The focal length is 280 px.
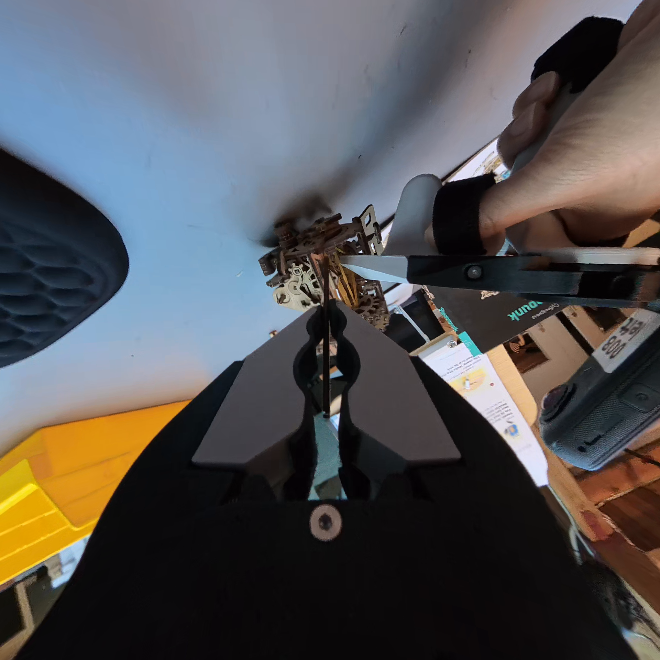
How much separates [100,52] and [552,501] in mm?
4329

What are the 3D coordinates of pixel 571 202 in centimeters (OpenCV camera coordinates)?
(9.8, -5.1, 11.2)

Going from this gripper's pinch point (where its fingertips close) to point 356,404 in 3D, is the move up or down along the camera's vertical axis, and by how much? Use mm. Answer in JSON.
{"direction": "down", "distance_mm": 34}

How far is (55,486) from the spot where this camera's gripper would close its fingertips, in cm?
29.8

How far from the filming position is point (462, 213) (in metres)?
0.129

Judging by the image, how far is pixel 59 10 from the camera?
0.073m

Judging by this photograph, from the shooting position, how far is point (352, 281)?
200 millimetres

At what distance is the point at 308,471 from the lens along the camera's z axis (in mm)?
174

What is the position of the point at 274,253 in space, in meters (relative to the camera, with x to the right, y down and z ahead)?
(-0.038, -0.053, 0.192)

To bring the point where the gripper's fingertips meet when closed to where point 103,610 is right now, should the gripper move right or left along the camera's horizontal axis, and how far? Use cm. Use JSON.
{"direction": "left", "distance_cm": 3.2}

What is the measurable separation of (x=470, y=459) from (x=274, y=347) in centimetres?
6.9

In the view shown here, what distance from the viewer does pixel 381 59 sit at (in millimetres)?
129

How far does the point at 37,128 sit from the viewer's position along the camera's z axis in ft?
0.294

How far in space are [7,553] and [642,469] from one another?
506.1 centimetres

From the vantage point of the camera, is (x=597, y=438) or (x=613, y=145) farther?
(x=597, y=438)

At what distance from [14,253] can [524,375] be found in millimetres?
5112

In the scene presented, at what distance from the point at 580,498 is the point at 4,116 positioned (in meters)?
3.539

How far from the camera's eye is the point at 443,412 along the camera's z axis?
76 millimetres

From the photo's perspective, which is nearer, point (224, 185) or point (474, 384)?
point (224, 185)

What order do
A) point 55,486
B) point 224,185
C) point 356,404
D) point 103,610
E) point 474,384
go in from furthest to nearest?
point 474,384
point 55,486
point 224,185
point 356,404
point 103,610

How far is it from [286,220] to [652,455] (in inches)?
198.53

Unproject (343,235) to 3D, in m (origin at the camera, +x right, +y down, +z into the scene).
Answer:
(0.009, -0.061, 0.178)

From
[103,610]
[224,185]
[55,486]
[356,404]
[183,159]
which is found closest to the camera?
[103,610]

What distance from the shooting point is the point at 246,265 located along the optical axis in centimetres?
21.3

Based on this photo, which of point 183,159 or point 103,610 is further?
point 183,159

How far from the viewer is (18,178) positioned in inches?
3.62

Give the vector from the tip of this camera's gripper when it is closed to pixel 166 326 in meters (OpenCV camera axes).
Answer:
(-0.133, 0.010, 0.076)
